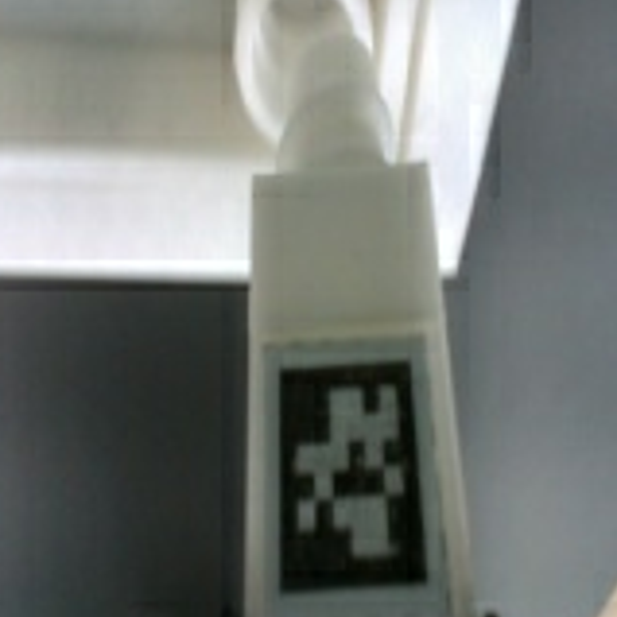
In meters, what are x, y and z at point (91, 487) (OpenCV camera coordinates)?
(-0.103, 0.048, 0.292)

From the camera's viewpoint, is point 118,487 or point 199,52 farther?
point 118,487

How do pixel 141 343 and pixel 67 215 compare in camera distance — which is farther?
pixel 141 343

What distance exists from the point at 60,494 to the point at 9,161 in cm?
15.6

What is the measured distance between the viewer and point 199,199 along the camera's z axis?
0.557 ft

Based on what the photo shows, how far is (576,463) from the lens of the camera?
295 millimetres

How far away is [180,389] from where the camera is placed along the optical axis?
10.15 inches

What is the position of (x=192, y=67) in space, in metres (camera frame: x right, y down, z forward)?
(-0.033, -0.038, 0.175)

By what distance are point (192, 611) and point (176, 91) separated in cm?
23.4

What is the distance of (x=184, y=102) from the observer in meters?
0.171

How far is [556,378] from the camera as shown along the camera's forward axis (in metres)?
0.262

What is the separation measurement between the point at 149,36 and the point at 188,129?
22mm

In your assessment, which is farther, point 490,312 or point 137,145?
point 490,312

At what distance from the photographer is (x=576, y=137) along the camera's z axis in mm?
201

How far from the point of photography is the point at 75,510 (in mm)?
301

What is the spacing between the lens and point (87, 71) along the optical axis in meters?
0.171

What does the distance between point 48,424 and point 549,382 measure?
0.710 feet
